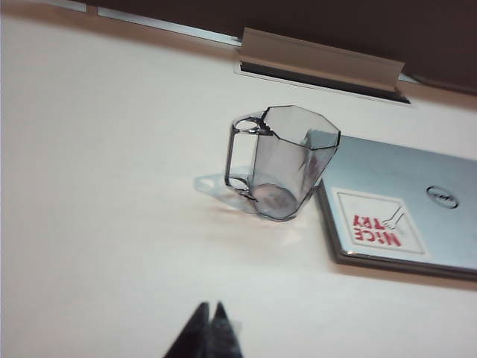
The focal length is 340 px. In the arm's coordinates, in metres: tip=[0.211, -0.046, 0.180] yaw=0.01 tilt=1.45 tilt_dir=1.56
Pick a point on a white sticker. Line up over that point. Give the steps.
White sticker: pixel (379, 226)
Going straight down, the gripper lands: below the picture
Offset right in the picture ≈ 0.181 m
Offset up in the picture ≈ 0.215 m
Picture right, in the arm's axes = (cos(yaw), sin(yaw)) = (cos(0.01), sin(0.01)) = (1.000, 0.010)
Picture up, in the arm's axes = (-sin(yaw), cos(yaw)) = (-0.010, 1.000)
Move = offset right × picture right + offset up × picture up = 0.181 × (1.000, 0.010) + 0.215 × (-0.010, 1.000) = (0.179, 0.217) m
Target = tip + move = (0.211, -0.046) + (0.179, 0.217) = (0.390, 0.171) m
Length of the move = √(0.179² + 0.217²) = 0.281 m
Lined up before moving (within 0.02 m)? 0.281 ≥ 0.02, so no
